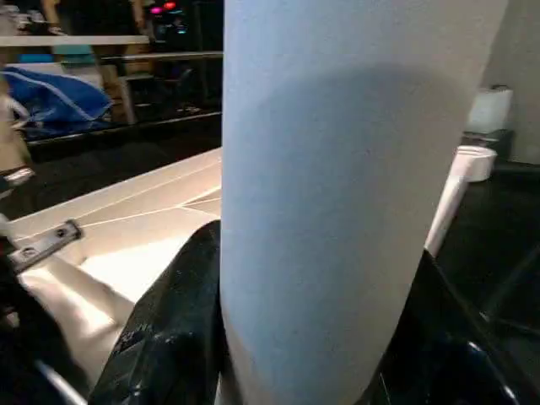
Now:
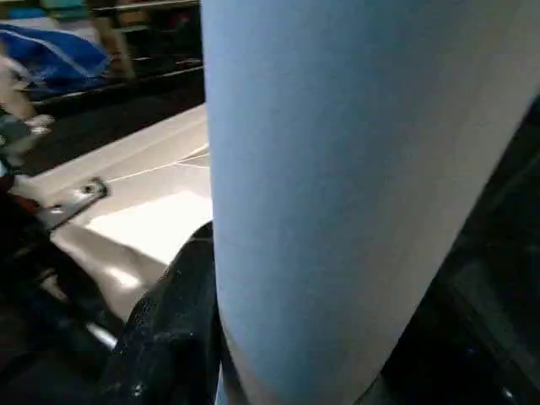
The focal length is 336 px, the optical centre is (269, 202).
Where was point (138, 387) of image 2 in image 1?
on the gripper
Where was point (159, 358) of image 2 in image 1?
on the gripper
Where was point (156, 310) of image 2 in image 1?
on the gripper
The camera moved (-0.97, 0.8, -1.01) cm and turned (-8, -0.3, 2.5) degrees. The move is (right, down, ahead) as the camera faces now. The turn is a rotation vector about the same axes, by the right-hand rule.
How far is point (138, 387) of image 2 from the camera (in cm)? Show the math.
Same point in image 1: it moves with the camera, so can't triangulate
Depth ≈ 5.1 cm
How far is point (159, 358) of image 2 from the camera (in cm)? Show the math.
Same point in image 1: it moves with the camera, so can't triangulate
Depth ≈ 5.6 cm
